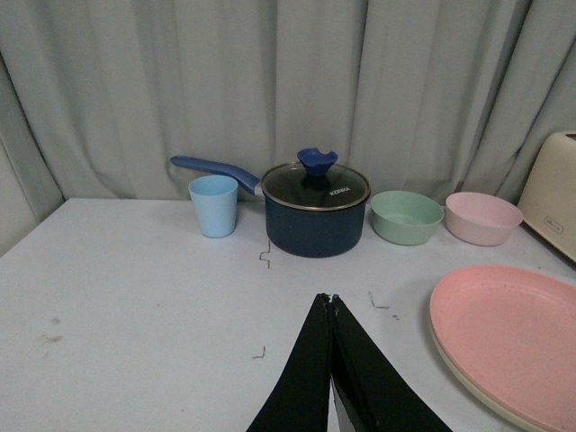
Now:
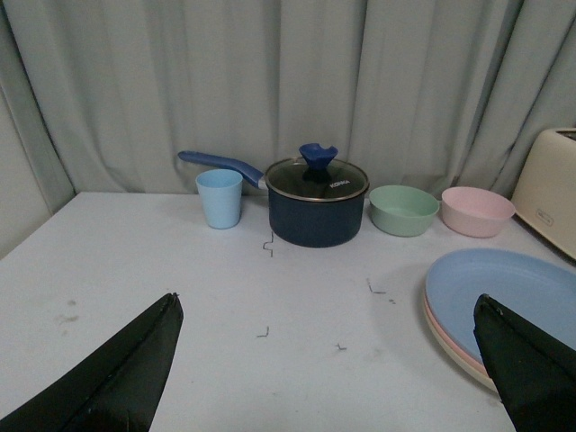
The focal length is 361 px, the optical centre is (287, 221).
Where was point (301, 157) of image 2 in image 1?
[298, 162]
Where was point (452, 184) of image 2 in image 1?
[456, 188]
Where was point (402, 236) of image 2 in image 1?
[405, 244]
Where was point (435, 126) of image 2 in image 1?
[439, 129]
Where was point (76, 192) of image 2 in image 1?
[65, 198]
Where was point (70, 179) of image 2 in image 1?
[58, 185]
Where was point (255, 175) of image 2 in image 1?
[251, 182]
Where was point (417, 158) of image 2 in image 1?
[420, 163]
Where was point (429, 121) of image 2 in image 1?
[433, 125]
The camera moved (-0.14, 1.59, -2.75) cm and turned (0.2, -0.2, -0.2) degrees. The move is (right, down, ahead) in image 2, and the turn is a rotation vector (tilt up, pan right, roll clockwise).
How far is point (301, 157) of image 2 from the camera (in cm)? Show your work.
Same point in image 1: (298, 162)
Lens distortion: small
Corrected for the turn = (298, 162) rotated by (-0.2, 0.2, 0.2) degrees = (299, 163)
Shift in y = 163 - 157 = 6 px, too small to triangulate
Depth ≈ 63.3 cm
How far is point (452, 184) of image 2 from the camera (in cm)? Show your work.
Same point in image 1: (456, 188)
Lens distortion: small
Corrected for the turn = (456, 188) rotated by (-0.2, 0.2, 0.2) degrees = (458, 190)
Shift in x = 458 - 452 = 6 px, too small to triangulate
Depth ≈ 69.2 cm
